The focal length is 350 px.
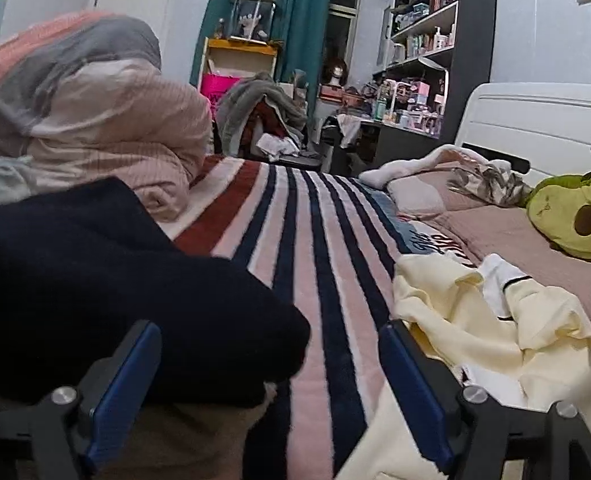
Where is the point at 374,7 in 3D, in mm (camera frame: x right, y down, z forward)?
(810, -2240, 2785)

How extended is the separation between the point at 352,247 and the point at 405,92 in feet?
6.609

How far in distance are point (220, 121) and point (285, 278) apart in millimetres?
1875

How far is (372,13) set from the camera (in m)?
2.809

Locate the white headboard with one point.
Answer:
[585,133]

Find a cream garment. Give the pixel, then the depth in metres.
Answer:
[472, 341], 0.365 metres

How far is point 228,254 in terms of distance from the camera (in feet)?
1.846

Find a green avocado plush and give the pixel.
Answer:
[585, 216]

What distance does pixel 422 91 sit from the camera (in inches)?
85.01

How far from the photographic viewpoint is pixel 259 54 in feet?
8.983

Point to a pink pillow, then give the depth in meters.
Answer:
(527, 245), 0.721 meters

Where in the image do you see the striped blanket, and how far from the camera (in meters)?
[319, 245], 0.703 meters

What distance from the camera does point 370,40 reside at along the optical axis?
290.0 cm

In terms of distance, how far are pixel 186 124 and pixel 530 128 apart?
4.053 feet

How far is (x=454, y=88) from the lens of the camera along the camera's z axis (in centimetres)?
158.6

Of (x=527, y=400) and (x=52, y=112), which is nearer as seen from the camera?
(x=527, y=400)

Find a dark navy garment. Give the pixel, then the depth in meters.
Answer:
(72,278), 0.139 meters

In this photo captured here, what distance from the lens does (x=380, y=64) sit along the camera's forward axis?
2.815m

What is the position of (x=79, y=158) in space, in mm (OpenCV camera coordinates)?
(-434, -164, 593)

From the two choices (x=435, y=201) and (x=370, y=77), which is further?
(x=370, y=77)

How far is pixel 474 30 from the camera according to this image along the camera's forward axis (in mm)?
1472

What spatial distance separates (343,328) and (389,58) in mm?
2765

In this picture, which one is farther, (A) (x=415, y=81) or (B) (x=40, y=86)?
(A) (x=415, y=81)
